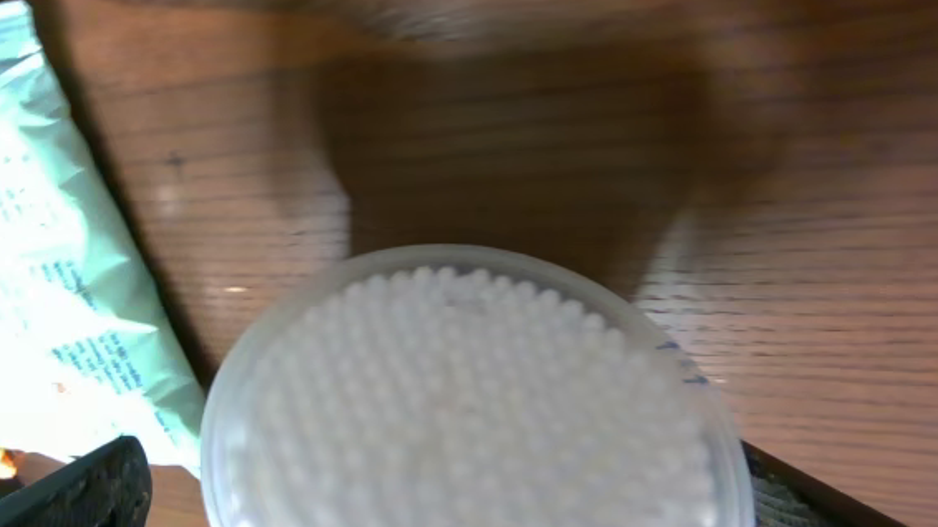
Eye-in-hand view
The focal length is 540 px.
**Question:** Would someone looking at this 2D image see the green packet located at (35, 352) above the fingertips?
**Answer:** yes

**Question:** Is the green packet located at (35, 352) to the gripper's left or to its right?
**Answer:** left

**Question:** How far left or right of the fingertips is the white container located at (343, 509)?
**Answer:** 0.9 cm to the left

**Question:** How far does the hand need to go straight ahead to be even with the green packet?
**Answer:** 4.0 cm

